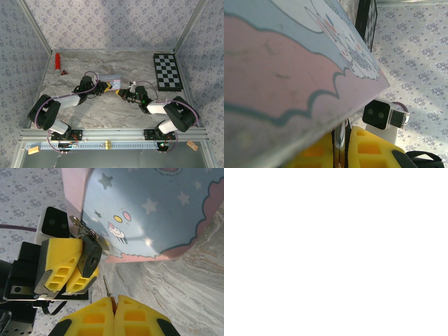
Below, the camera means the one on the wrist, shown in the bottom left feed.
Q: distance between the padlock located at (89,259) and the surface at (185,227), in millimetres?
About 79 millimetres apart.
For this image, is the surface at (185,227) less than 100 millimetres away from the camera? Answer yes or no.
Yes
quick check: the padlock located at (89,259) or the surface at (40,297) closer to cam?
The padlock located at (89,259) is closer.
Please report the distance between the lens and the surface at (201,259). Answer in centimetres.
About 15 centimetres.
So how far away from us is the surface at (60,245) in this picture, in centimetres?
Looks like 13 centimetres.
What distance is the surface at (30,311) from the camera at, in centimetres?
The depth is 24 centimetres.
